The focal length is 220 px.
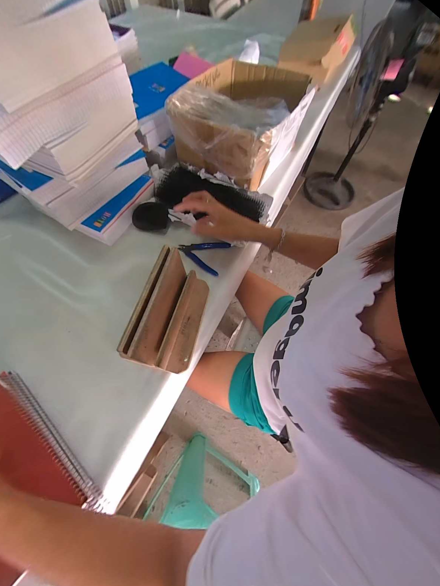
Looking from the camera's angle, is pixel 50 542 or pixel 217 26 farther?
pixel 217 26

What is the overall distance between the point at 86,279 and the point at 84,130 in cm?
28.5

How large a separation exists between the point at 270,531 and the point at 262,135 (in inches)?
22.79

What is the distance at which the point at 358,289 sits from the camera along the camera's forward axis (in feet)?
0.772

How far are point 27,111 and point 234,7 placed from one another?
178.1cm

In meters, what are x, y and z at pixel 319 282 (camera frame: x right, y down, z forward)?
(0.151, -0.016, 0.334)

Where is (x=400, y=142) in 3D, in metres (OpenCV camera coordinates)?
(1.216, -1.013, 1.481)

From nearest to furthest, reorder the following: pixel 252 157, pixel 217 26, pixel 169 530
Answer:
pixel 169 530 < pixel 252 157 < pixel 217 26

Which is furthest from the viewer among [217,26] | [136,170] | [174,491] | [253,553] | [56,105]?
[217,26]

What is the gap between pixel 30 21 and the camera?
0.258m

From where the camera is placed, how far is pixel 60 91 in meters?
0.321

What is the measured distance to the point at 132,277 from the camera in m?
0.515

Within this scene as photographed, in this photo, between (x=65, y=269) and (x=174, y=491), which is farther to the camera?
(x=174, y=491)

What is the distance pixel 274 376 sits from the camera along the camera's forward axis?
313mm

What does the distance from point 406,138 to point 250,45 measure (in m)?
1.351

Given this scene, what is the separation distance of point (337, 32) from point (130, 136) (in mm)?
817

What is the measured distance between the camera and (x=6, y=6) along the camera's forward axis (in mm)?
238

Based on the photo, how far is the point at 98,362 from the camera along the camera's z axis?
0.427 m

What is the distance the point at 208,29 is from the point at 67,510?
1680mm

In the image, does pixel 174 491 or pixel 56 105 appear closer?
pixel 56 105

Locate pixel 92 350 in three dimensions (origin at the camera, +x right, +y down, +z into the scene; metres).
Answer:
(-0.255, 0.115, 0.436)

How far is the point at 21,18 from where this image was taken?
0.822ft

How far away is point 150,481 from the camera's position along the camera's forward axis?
817 mm
